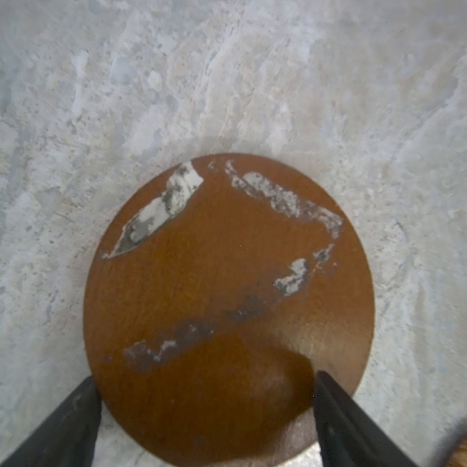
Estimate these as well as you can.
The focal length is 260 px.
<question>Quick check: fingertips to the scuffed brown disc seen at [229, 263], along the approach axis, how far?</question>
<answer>Around 23mm forward.</answer>
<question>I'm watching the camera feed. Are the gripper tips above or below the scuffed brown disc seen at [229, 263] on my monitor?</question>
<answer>The gripper tips appear below the scuffed brown disc seen at [229, 263] in the photo.</answer>
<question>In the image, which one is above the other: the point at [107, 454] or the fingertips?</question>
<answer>The fingertips appear above the point at [107, 454] in the image.</answer>
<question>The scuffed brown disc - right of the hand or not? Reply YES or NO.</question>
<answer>YES</answer>
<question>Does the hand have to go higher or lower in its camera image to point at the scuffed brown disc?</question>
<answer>Nudge it up.</answer>
